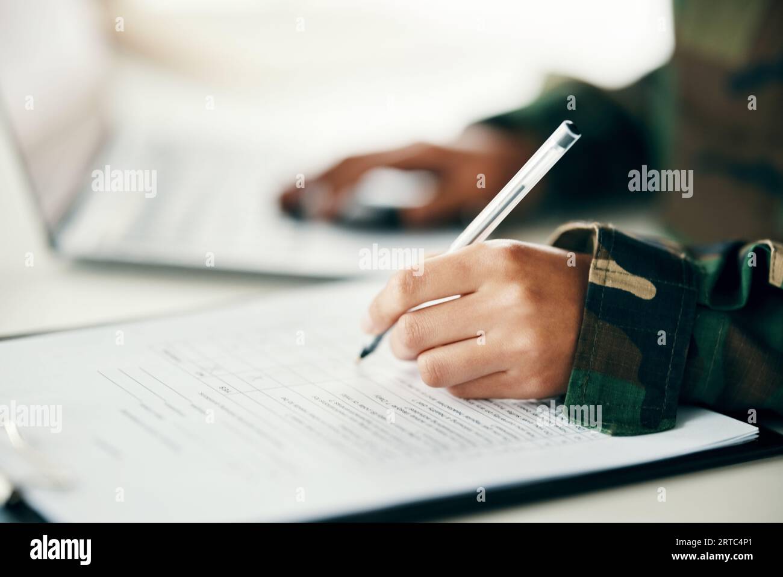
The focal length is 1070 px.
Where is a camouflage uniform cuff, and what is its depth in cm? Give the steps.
Pixel: (630, 329)
Edge pixels: (626, 235), (635, 433)
Span in the image = √((635 - 626)² + (433 - 235)²) = 198 px
Physical span ≈ 8.9 cm
Depth = focal length × physical span / span in the image = 1070 × 8.9 / 198 = 48.1 cm
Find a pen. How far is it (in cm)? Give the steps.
Pixel: (506, 200)
Edge pixels: (359, 360), (574, 125)
Span in the image = √((574 - 359)² + (360 - 125)²) = 319 px
Physical span ≈ 14.3 cm
Depth = focal length × physical span / span in the image = 1070 × 14.3 / 319 = 48.0 cm
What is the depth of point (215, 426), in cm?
45.4
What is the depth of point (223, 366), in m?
0.506
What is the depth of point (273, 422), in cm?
46.0
